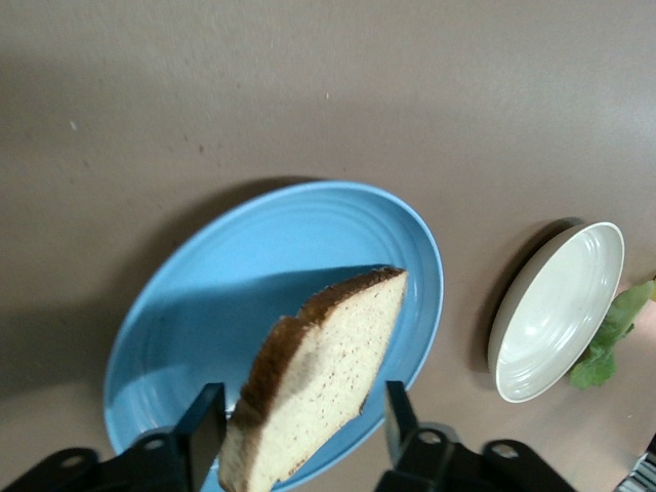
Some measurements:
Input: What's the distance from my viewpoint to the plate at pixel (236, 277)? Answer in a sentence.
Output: The plate at pixel (236, 277) sits about 0.199 m away.
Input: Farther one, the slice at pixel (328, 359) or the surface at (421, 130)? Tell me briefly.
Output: The surface at (421, 130), by depth.
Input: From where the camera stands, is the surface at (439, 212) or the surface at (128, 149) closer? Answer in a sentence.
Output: The surface at (128, 149) is closer to the camera.
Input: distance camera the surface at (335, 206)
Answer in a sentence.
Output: The camera is 0.207 m from the surface at (335, 206).
